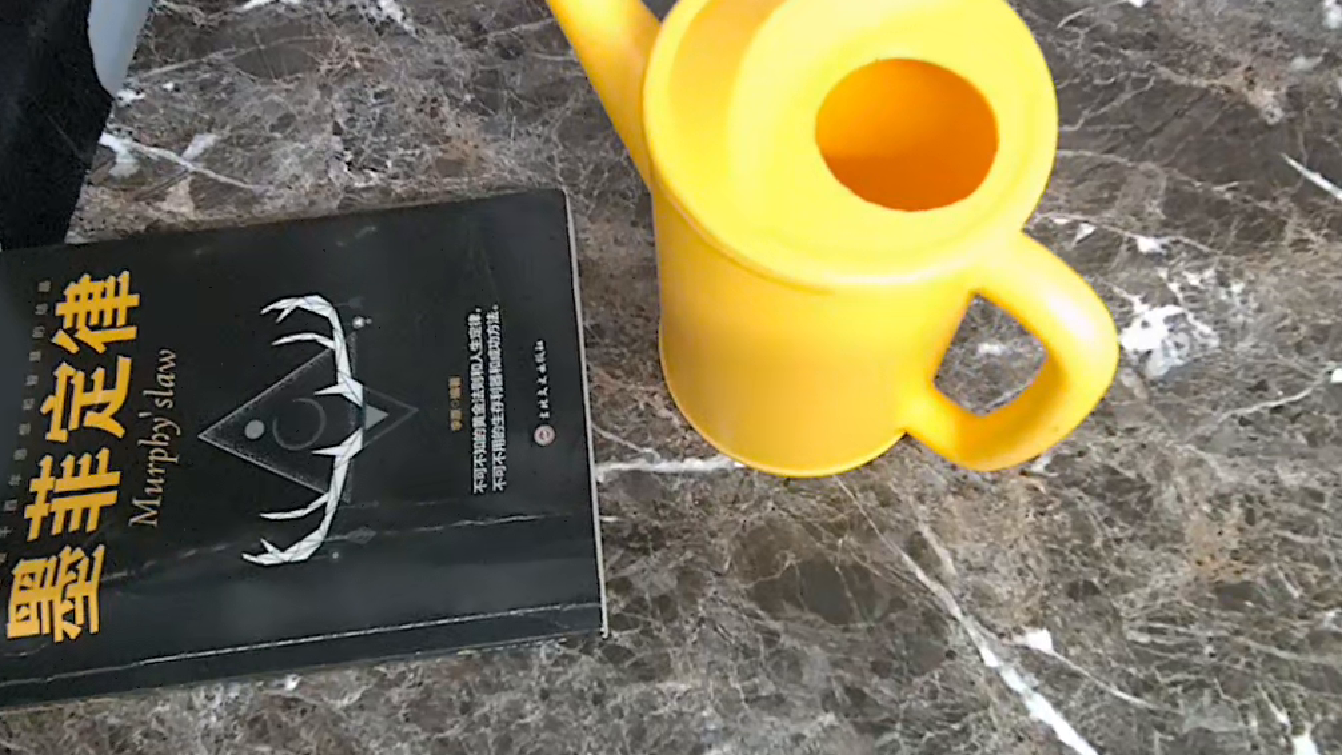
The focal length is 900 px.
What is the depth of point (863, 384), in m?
0.238
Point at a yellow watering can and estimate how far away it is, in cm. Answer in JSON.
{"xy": [830, 112], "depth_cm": 20.9}
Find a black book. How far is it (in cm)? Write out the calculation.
Position in the image: (270, 451)
Opposite edges: (202, 231), (256, 672)
Apparent size = sqrt((256 - 202)^2 + (672 - 231)^2) = 444 px
Actual size: about 14.5 cm
Distance = focal length * actual size / apparent size = 900 * 14.5 / 444 = 29.4 cm
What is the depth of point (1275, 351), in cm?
30.8
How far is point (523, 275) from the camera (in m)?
0.307
